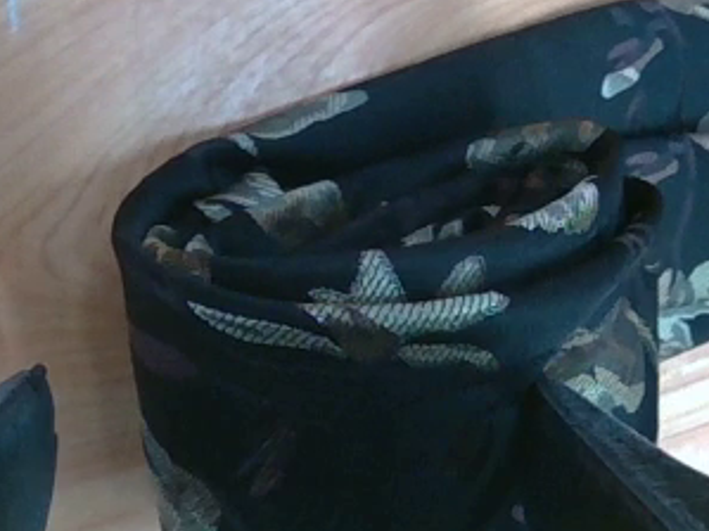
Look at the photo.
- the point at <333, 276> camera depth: 4.8 in
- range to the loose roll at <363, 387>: 4.9 in
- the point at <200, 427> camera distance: 5.0 in
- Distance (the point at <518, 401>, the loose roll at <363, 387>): 0.9 in
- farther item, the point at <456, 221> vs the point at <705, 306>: The point at <705, 306>
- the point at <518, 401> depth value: 5.3 in
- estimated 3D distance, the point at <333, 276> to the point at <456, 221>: 1.3 in
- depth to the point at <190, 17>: 6.1 in
